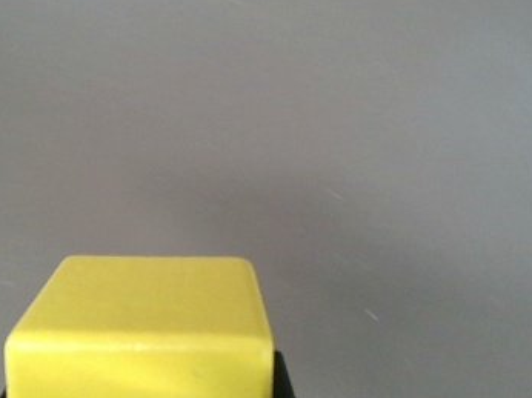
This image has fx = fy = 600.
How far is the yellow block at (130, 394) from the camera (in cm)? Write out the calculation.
Real span: about 4.9 cm
Endpoints: (8, 394), (269, 394)
Span in pixels = 269 - 8 = 261 px
Depth = focal length * real span / span in pixels = 600 * 4.9 / 261 = 11.3 cm
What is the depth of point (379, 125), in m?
0.409
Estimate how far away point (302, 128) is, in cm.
41.1
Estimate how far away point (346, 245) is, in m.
0.429
